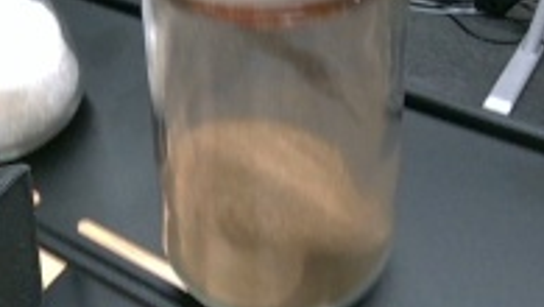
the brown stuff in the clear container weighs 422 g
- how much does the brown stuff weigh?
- it weighs 422 g.
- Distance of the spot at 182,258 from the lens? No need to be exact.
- 0.17 m
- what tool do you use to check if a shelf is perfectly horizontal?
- a spirit level
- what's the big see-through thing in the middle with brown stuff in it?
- it's a clear glass jar.
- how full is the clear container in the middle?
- only partly full
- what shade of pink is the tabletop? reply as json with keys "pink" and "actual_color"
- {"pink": false, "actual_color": "dark gray or black"}
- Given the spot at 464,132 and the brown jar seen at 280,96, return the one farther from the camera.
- the spot at 464,132
